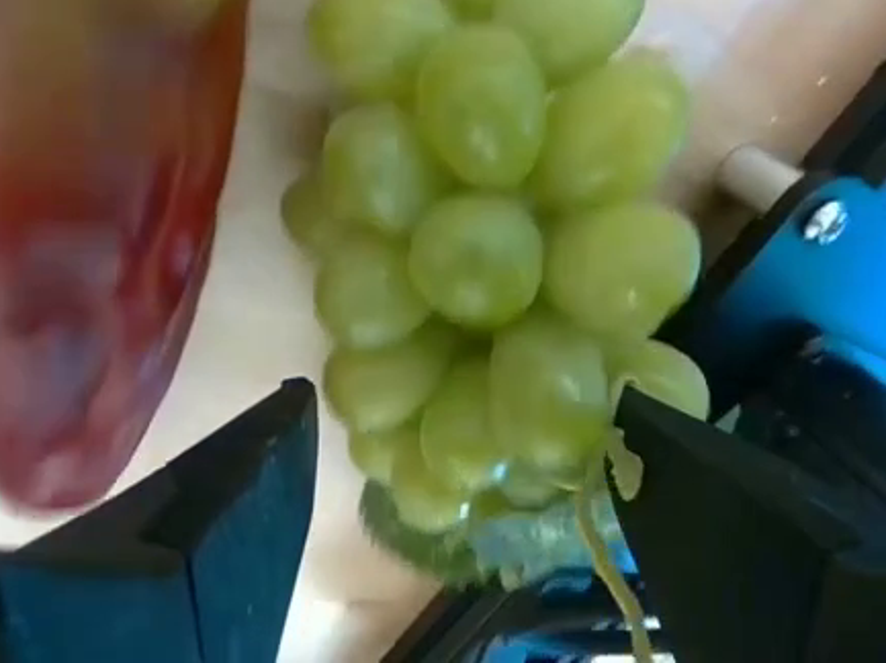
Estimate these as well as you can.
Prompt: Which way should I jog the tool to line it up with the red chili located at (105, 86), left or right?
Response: left

